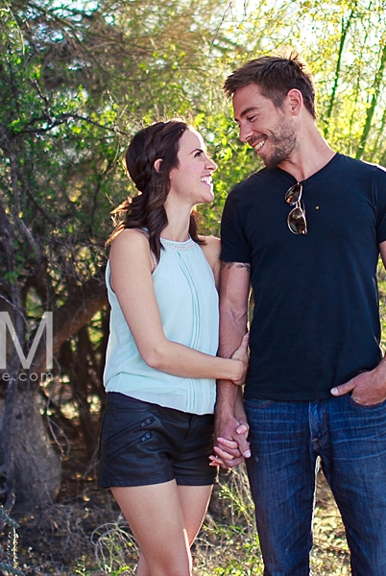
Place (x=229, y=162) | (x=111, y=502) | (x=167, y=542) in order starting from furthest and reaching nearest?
(x=111, y=502), (x=229, y=162), (x=167, y=542)

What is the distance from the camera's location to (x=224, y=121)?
4510 mm

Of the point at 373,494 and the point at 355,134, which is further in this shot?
the point at 355,134

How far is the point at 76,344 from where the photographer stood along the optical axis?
20.3 ft

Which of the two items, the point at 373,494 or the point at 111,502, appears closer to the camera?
the point at 373,494

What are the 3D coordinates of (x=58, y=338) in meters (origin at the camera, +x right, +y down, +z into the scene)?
(-0.79, 0.29, 5.76)

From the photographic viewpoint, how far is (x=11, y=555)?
4033 millimetres

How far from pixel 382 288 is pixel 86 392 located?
2.34m

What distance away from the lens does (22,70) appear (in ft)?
15.8

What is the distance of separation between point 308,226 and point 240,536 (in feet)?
8.21

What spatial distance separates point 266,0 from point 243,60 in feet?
1.08

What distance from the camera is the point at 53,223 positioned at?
17.6 ft

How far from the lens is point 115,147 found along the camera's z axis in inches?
197

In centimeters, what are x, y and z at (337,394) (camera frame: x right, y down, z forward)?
(40, 29, 266)

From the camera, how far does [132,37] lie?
16.9ft

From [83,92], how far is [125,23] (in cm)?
44

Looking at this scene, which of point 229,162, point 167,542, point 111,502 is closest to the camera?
point 167,542

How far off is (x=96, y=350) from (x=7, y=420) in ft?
3.01

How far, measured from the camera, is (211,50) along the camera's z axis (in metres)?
5.27

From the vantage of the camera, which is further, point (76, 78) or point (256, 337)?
point (76, 78)

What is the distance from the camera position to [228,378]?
274 centimetres

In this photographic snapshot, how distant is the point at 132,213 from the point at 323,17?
86.5 inches

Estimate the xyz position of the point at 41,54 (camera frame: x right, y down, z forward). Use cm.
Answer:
(-77, -119, 493)
